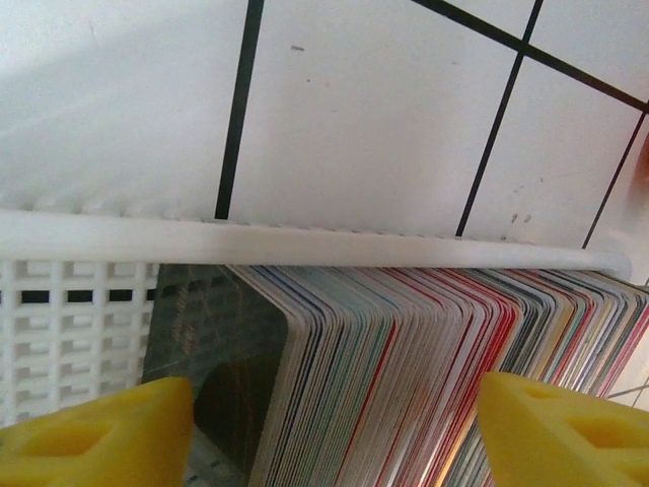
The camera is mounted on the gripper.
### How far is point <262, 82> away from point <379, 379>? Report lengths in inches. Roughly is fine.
3 inches

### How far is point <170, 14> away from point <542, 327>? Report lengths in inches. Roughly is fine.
5 inches

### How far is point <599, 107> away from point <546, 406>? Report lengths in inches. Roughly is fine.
6 inches

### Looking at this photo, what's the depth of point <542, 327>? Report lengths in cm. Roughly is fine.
11 centimetres

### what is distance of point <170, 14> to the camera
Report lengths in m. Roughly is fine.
0.09 metres

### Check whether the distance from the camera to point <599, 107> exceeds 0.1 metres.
yes

